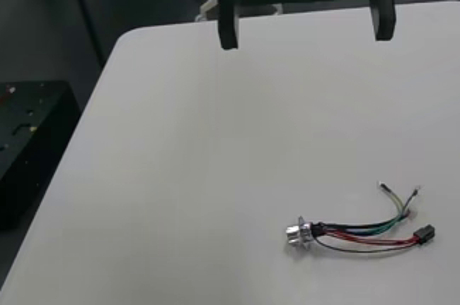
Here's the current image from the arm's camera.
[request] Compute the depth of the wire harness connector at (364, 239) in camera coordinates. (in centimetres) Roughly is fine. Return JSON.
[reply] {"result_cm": 66}
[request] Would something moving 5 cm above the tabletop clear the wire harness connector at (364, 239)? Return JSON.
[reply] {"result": true}
